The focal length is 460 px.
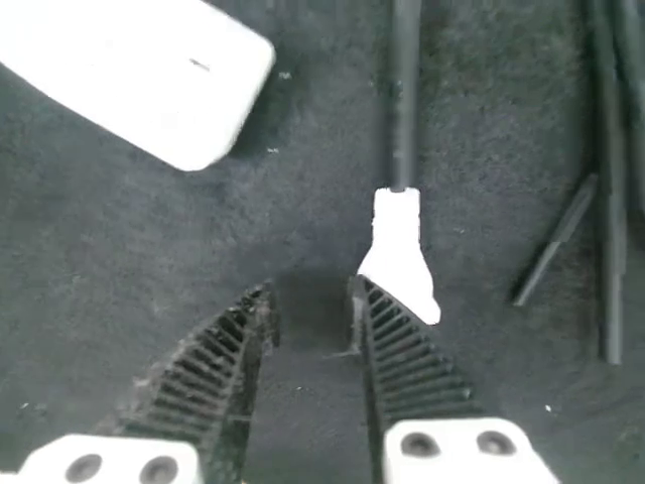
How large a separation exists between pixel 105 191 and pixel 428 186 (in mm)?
85

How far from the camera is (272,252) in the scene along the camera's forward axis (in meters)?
0.13

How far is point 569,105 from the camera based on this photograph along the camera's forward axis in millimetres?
114

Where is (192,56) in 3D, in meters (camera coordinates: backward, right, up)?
(-0.093, -0.025, 0.036)

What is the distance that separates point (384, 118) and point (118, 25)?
62mm

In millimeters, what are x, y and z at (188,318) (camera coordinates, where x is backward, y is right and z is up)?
(-136, -38, -24)

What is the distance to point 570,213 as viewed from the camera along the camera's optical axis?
126 mm

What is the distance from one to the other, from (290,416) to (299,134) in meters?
0.09

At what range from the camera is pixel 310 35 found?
0.11 m

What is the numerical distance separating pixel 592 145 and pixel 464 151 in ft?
0.11

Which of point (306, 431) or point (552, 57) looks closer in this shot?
point (552, 57)

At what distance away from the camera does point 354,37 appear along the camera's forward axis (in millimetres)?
107

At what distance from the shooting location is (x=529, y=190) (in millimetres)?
123

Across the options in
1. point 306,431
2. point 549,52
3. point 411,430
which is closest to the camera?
point 411,430

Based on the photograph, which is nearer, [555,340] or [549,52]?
[549,52]

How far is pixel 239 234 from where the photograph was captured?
12.6 cm

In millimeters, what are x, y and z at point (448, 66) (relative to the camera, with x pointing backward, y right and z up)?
(-110, 32, 41)

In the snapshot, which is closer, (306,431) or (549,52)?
(549,52)

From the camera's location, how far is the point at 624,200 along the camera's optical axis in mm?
125

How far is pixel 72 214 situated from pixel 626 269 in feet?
0.51

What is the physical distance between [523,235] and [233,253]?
81 millimetres

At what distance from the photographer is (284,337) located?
5.50 inches

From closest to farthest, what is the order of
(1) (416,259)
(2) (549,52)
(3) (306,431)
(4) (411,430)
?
1. (4) (411,430)
2. (2) (549,52)
3. (1) (416,259)
4. (3) (306,431)
